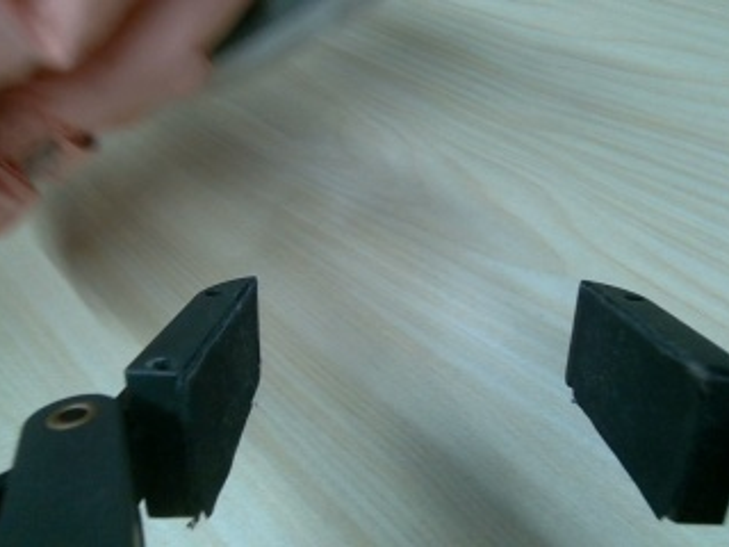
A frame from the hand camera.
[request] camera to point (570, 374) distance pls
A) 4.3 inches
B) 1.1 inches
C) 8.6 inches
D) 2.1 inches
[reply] A
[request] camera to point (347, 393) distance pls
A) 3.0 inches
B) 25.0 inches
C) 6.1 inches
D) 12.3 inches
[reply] C
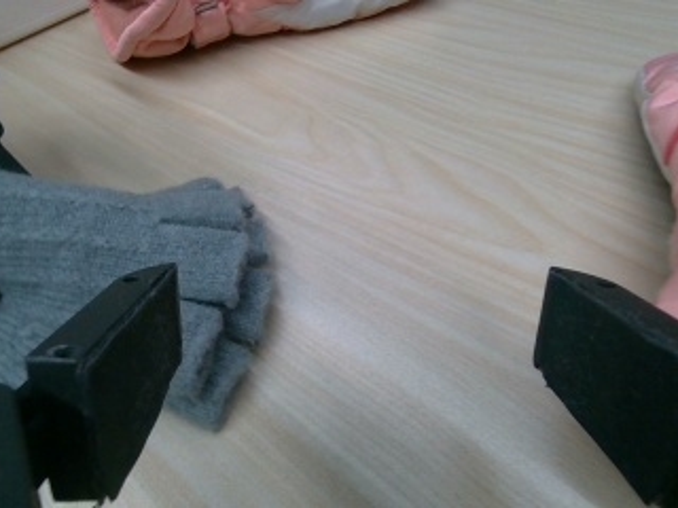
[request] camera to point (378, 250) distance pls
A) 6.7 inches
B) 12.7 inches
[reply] A
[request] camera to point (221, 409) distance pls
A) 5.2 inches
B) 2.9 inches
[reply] A
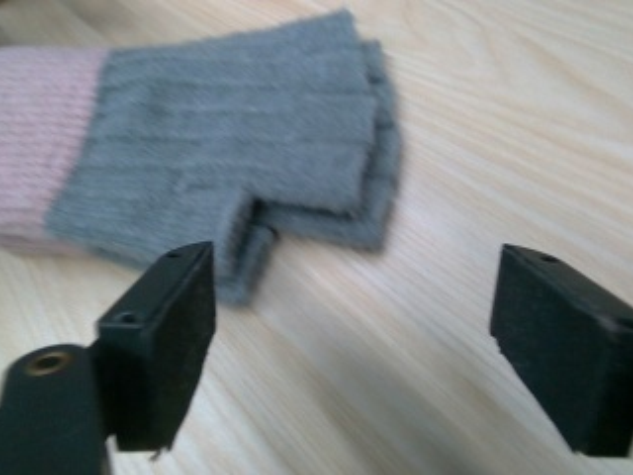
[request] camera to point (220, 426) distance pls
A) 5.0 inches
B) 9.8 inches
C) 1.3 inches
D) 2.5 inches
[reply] A
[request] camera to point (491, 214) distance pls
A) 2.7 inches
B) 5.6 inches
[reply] B
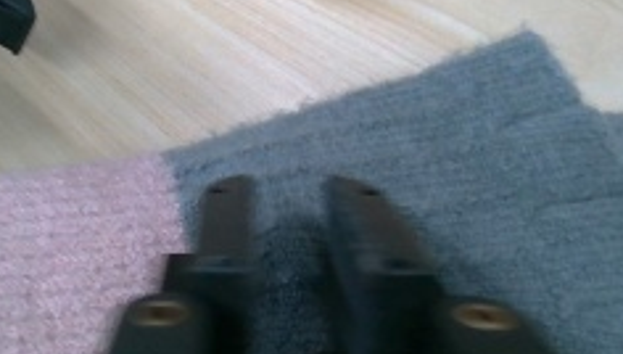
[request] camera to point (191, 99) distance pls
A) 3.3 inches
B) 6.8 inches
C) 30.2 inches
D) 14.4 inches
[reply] B
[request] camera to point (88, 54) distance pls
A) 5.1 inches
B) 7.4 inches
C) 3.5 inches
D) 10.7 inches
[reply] B
